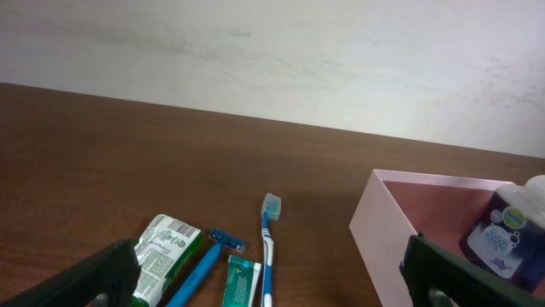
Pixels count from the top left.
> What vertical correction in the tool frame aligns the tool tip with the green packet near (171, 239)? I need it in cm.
You'd move 12cm down.
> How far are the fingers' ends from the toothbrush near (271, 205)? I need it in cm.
I estimate 26cm.
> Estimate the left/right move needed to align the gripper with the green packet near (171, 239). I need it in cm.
For the green packet near (171, 239): 10cm left.
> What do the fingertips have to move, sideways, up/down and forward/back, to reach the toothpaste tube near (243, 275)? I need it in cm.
Looks like 3cm left, 15cm down and 12cm forward.
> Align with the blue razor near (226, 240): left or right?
I'd say left.
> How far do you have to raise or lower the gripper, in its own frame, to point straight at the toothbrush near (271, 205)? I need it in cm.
It's 14cm down in the gripper's frame.
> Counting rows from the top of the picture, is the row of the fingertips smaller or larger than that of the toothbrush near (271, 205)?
The row number is larger for the fingertips.
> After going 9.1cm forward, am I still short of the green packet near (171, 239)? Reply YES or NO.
YES
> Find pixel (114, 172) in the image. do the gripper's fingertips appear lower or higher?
The gripper's fingertips are lower in the image.
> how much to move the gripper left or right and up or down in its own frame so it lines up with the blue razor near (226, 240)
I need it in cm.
Go 5cm left and 14cm down.
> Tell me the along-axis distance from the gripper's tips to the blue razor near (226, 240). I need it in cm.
About 16cm.
